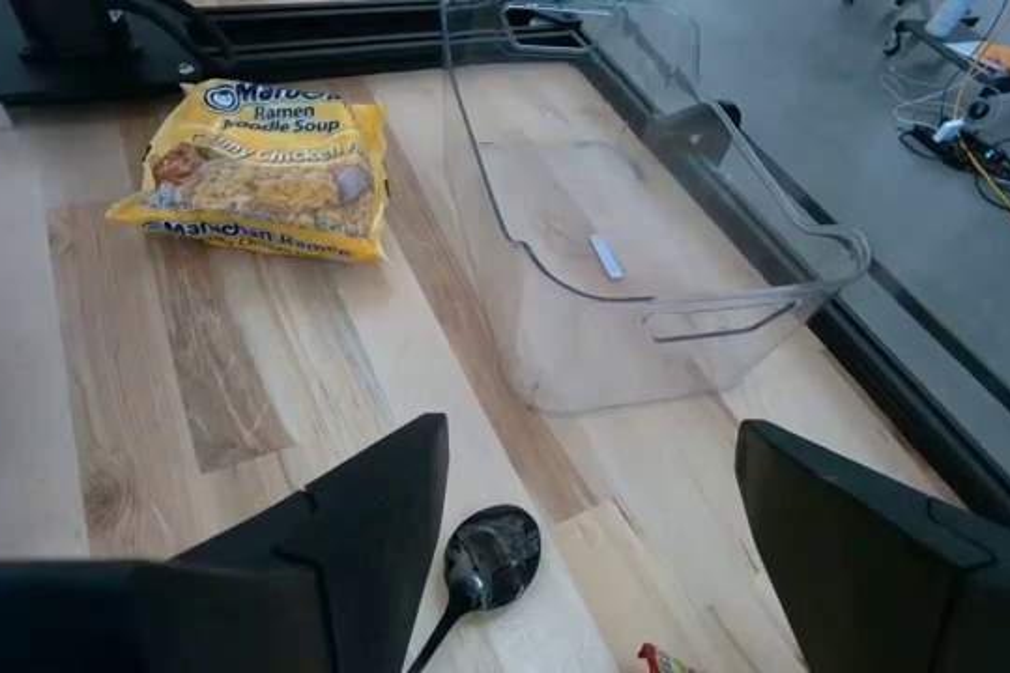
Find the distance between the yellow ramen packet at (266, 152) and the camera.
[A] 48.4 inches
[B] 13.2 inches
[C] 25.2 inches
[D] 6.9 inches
[B] 13.2 inches
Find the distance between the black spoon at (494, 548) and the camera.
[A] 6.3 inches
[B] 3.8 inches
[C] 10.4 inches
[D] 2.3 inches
[C] 10.4 inches
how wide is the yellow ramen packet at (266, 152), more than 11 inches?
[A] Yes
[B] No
[B] No
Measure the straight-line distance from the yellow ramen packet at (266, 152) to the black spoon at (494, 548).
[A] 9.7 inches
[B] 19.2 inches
[A] 9.7 inches
